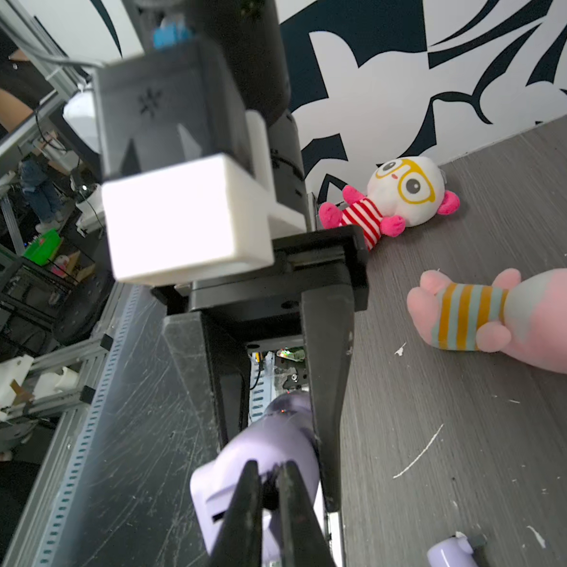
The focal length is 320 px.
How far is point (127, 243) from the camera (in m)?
0.067
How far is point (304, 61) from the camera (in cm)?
53.8
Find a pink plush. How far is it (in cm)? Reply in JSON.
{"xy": [560, 319], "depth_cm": 29.0}
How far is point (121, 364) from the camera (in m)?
0.696
